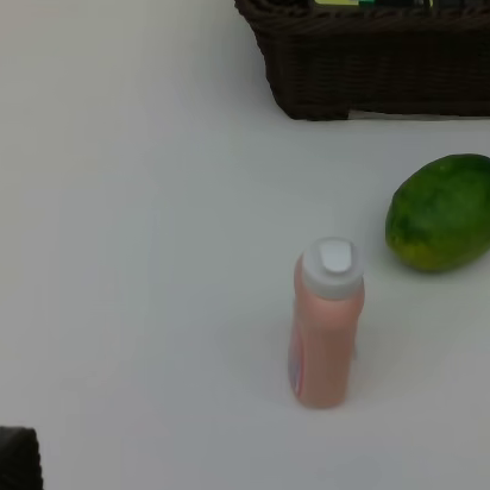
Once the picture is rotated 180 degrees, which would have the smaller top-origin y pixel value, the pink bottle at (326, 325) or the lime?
the pink bottle
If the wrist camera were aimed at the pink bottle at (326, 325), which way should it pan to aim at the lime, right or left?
right
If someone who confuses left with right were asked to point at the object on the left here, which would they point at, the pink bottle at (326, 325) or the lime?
the lime
